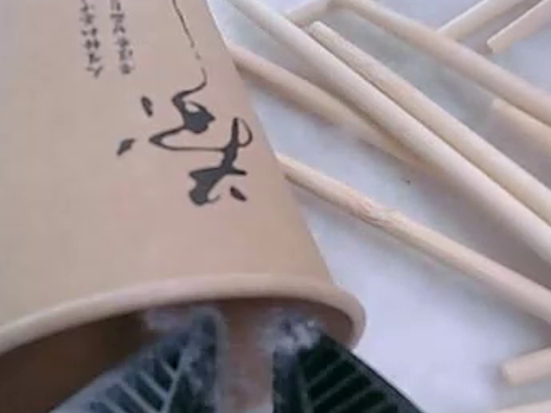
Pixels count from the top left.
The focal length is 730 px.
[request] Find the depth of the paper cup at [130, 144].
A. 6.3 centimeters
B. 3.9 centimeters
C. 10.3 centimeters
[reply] C. 10.3 centimeters
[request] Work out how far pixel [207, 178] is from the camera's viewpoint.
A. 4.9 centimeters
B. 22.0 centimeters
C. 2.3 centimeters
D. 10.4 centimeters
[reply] D. 10.4 centimeters
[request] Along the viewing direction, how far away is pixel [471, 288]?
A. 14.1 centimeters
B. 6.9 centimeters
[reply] A. 14.1 centimeters
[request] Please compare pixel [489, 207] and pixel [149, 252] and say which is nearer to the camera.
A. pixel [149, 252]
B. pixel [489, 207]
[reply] A. pixel [149, 252]
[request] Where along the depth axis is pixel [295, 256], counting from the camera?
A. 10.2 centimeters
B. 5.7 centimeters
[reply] A. 10.2 centimeters
